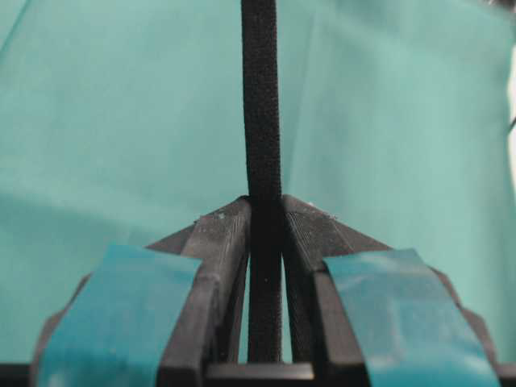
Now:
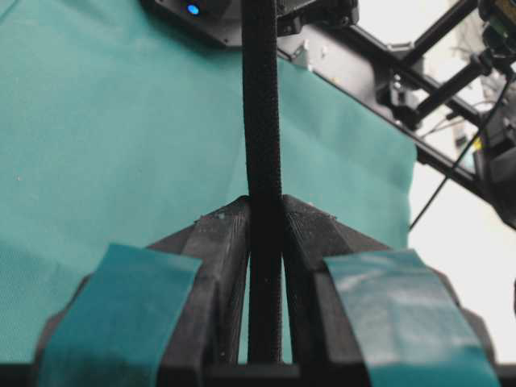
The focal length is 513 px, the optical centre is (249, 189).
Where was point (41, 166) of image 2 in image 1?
[105, 125]
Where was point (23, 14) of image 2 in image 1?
out of view
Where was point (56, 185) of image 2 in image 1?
[123, 141]
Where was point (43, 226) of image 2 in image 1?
[116, 187]
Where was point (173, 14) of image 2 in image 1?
out of view
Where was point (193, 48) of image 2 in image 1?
out of view
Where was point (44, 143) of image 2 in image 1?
[104, 100]
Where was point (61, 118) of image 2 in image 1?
[116, 71]
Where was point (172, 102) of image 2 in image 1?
[228, 28]
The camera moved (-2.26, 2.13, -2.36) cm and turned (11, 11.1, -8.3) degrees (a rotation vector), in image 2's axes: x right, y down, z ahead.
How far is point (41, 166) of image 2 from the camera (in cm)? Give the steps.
Match in image 1: (105, 125)
Lens distortion: small
Corrected for the turn = (105, 125) rotated by (-11, -11.1, 8.3) degrees = (-3, 194)
Disparity in x = -3 − 41 = -44 px
Pixels from centre = -3 − 249 = -252 px
Depth = (focal length × move right − pixels from centre × move ahead) ÷ disparity = (513 × (-2.26) − (-252) × (-2.36)) ÷ (-44) = (-1159.38 − 594.72) ÷ (-44) = -1754.1 ÷ (-44) = 39.9 cm
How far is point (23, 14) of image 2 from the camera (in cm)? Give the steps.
Match in image 1: out of view, so can't triangulate
Depth by eye ≈ 47.0 cm
